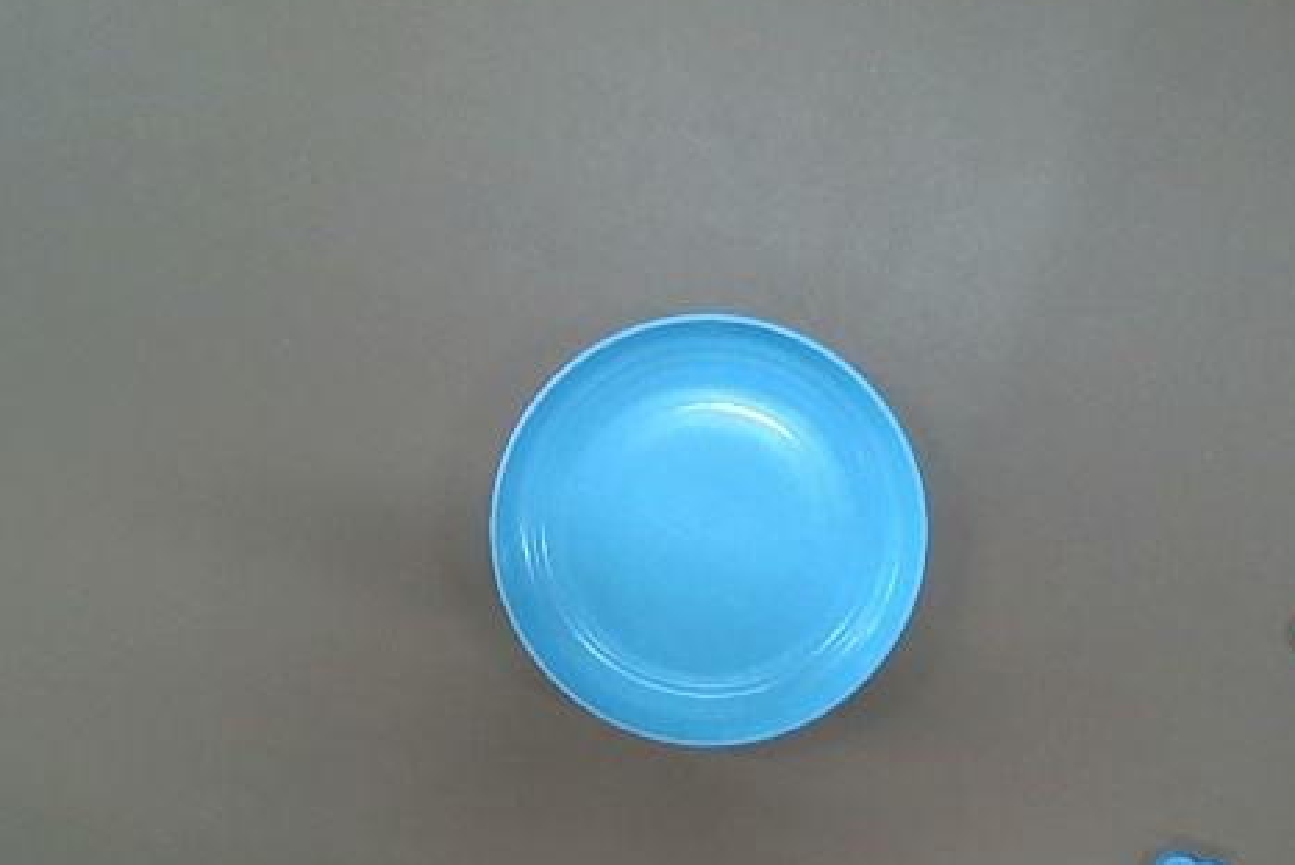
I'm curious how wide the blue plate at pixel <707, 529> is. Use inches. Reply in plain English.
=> To fit around the blue plate at pixel <707, 529>, the fingers should spread 7.7 in.
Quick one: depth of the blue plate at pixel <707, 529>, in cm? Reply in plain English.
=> Looking through the camera, the blue plate at pixel <707, 529> is about 50.3 cm away.
